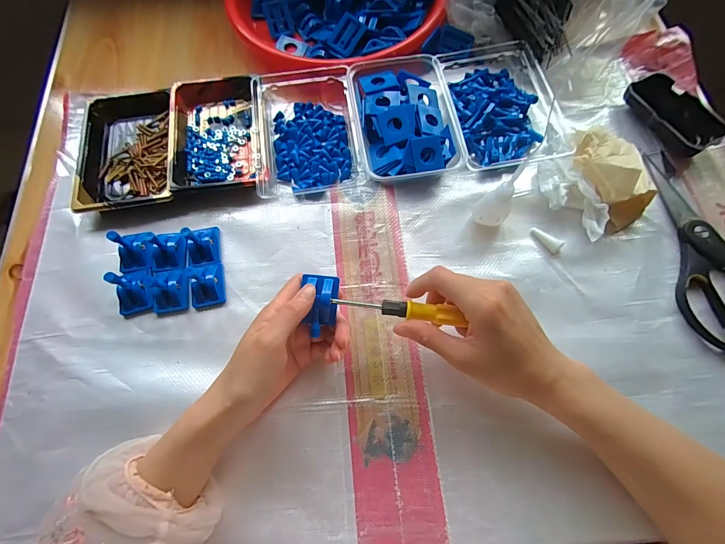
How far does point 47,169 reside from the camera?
0.418m

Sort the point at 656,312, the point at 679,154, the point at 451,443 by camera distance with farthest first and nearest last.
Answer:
1. the point at 679,154
2. the point at 656,312
3. the point at 451,443

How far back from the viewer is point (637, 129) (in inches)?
16.48

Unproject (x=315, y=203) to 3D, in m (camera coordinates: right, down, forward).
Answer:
(-0.055, -0.080, 0.399)

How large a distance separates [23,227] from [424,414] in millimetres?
491

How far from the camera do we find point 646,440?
25.1cm

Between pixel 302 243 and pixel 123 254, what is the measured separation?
0.615ft

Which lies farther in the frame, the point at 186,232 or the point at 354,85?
the point at 354,85

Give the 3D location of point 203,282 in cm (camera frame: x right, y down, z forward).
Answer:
(-16.1, 1.1, 34.7)

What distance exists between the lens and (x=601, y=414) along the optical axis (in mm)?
254

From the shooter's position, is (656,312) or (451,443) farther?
(656,312)

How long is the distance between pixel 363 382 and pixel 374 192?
0.211 metres

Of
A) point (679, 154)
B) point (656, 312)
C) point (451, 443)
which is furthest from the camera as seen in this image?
point (679, 154)

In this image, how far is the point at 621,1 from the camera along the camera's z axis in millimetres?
413

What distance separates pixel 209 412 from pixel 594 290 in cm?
37.0

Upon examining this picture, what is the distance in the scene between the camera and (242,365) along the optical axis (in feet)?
0.860

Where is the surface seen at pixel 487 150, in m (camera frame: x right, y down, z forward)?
(0.145, -0.141, 0.398)

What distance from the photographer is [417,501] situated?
0.289 meters

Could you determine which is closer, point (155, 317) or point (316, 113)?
point (155, 317)

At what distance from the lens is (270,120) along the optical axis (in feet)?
1.420

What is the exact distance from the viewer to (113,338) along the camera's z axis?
346 millimetres

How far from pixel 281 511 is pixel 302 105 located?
1.454 ft

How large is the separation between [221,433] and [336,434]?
10.0 cm
